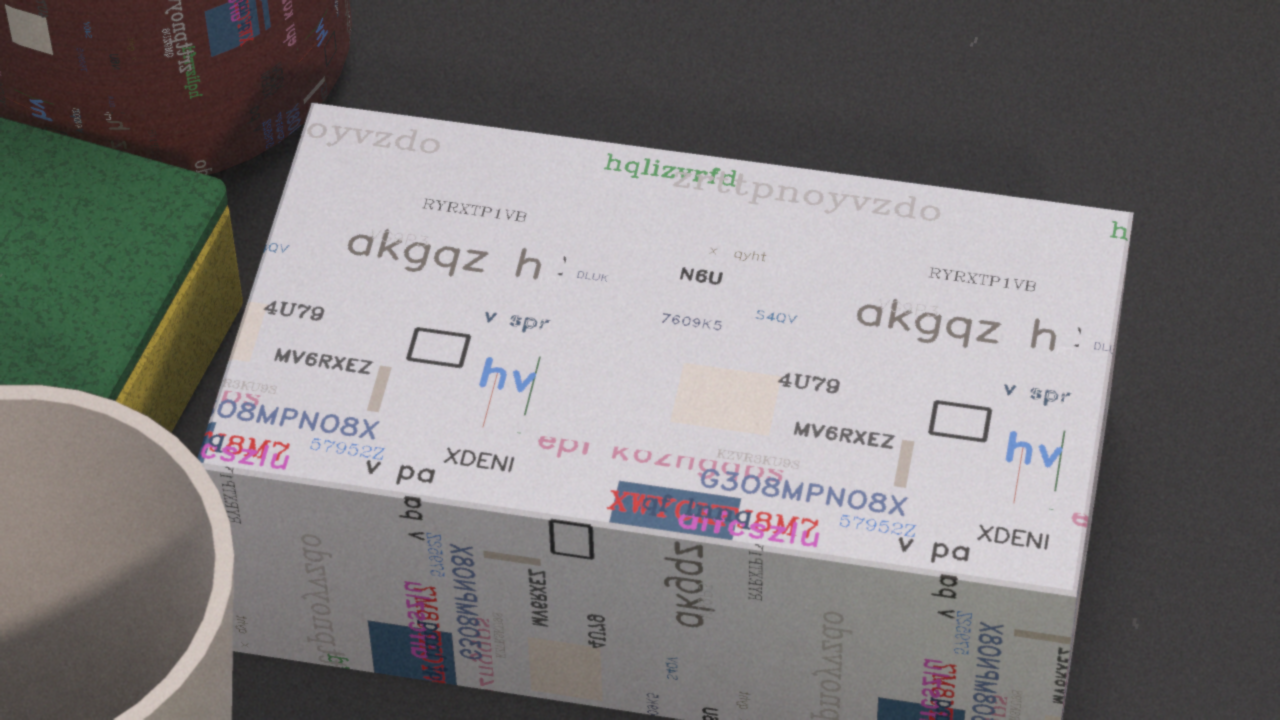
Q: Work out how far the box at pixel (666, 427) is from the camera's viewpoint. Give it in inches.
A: 28.8 inches
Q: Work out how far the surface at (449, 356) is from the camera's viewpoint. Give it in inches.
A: 29.2 inches
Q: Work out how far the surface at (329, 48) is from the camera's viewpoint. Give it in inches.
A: 33.4 inches
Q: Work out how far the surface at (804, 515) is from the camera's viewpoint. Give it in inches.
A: 28.3 inches
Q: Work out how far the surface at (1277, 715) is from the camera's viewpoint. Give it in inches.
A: 30.0 inches
